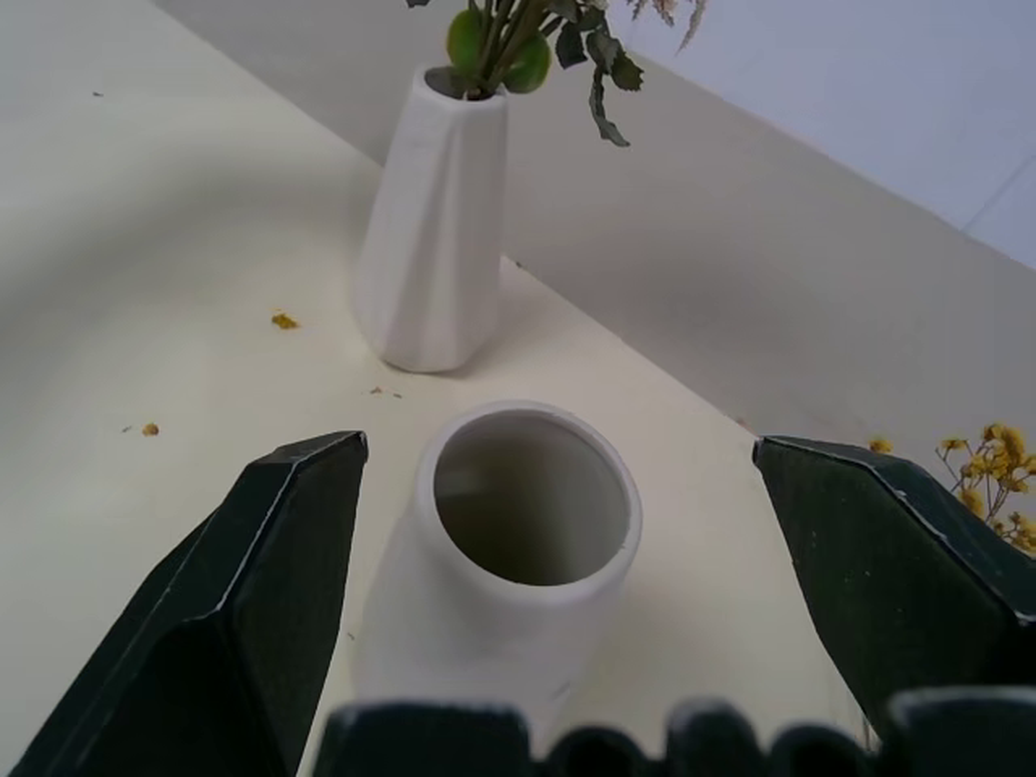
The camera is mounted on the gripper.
Q: What's the grasp width for the wider white vase at x=426, y=275? (in meters) Leave out the unit.
A: 0.062
Q: How far away does the wider white vase at x=426, y=275 sit from the point where this was shot? (in meters) Leave out the unit.
A: 0.302
